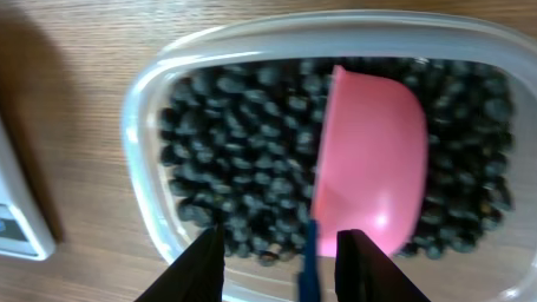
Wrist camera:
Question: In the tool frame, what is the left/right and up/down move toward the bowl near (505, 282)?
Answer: 120mm to the right, 102mm down

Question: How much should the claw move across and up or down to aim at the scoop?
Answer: 30mm to the right, 17mm up

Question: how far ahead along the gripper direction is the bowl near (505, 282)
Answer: about 78mm

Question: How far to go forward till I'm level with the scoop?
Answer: about 48mm

